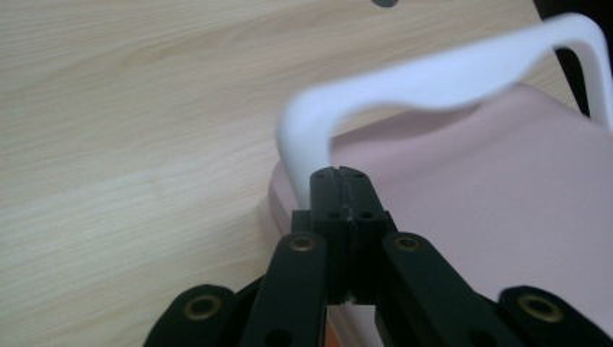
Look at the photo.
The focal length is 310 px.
how far away is pixel (29, 65) from the camera in this shot
Measure in centimeters. Answer: 28.7 centimeters.
Depth reading at pixel (233, 123), in centimeters? Answer: 33.0 centimeters.
camera to pixel (119, 159) distance pls
Measure in centimeters. Answer: 29.6 centimeters.
what is distance between pixel (29, 65) and pixel (119, 159)
Measure in centimeters. Answer: 11.6 centimeters.
Give me the range from the camera to pixel (112, 39). Measure in centimeters. Answer: 30.9 centimeters.
